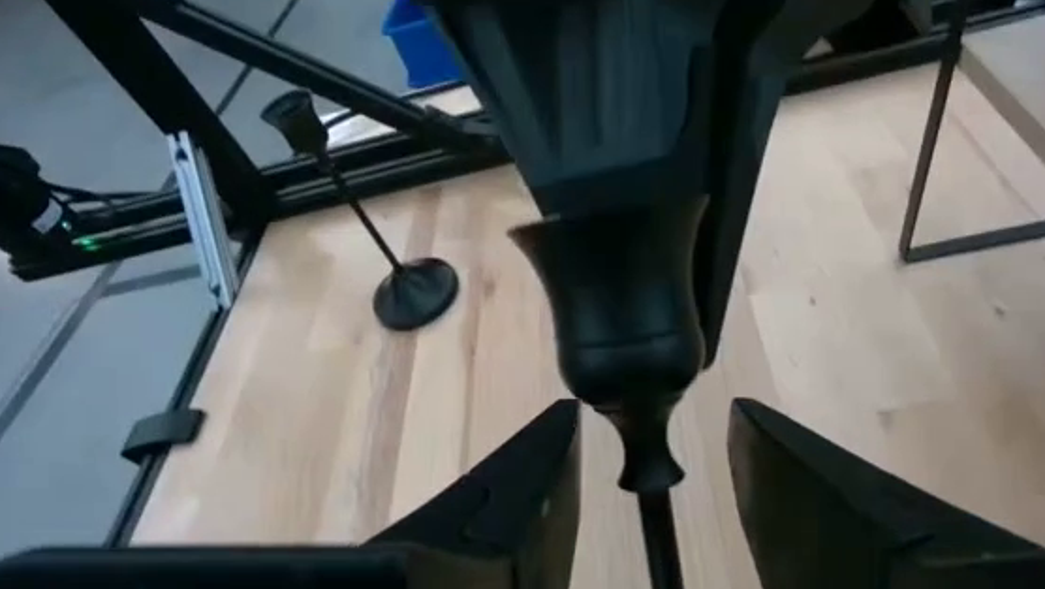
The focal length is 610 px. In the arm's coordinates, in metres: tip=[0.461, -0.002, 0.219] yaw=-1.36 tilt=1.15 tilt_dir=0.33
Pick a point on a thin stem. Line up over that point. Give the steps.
Thin stem: at (651, 539)
Going straight down, the gripper lands at: (650, 418)
Offset right in the image ≈ -0.003 m
Offset up in the image ≈ -0.020 m
Image right, in the arm's axes = (cos(yaw), sin(yaw)) = (cos(-1.36), sin(-1.36)) = (0.209, -0.978)
Image up, in the arm's axes = (-sin(yaw), cos(yaw)) = (0.978, 0.209)
Move = offset right · image right + offset up · image up = -0.003 · (0.209, -0.978) + (-0.020) · (0.978, 0.209) = (-0.020, -0.001) m
New position = tip + move = (0.461, -0.002) + (-0.020, -0.001) = (0.441, -0.003) m
Length of the move = √((-0.020)² + (-0.001)²) = 0.02002 m
Lined up to begin with (within 0.02 m)? 0.02002 ≥ 0.02, so no
